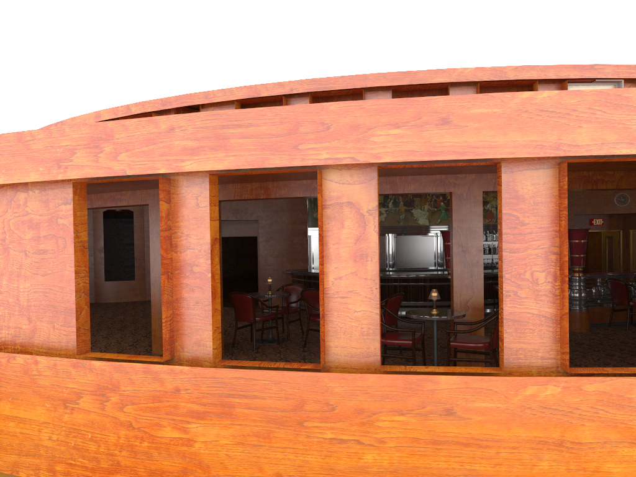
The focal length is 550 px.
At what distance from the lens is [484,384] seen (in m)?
3.72

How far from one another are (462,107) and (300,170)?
121cm

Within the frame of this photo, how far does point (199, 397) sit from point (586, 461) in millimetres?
2736

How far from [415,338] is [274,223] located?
32.4 ft

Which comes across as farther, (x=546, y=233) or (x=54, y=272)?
(x=54, y=272)

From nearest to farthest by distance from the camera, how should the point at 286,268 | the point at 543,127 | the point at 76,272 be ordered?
the point at 543,127
the point at 76,272
the point at 286,268

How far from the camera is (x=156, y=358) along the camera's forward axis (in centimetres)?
439

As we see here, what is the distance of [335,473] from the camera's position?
3.89 metres

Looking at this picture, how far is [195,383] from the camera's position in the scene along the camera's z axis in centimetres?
413

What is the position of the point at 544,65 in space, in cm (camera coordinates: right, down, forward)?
(260, -208, 633)

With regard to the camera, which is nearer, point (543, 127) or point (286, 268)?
point (543, 127)

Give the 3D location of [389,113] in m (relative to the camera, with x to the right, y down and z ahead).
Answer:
(0.49, -0.91, 3.77)

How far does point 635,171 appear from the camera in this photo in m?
6.30

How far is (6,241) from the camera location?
508 cm

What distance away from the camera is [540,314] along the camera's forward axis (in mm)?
3878

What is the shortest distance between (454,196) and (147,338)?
5309 millimetres

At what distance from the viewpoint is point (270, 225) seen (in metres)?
15.4

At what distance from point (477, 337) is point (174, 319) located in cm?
328

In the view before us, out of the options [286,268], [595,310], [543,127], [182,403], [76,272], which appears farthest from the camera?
[286,268]

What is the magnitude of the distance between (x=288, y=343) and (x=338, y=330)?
4152 mm

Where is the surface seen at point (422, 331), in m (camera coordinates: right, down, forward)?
(1.18, 0.96, 6.23)

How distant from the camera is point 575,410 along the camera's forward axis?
366 cm

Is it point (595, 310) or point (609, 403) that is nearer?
point (609, 403)
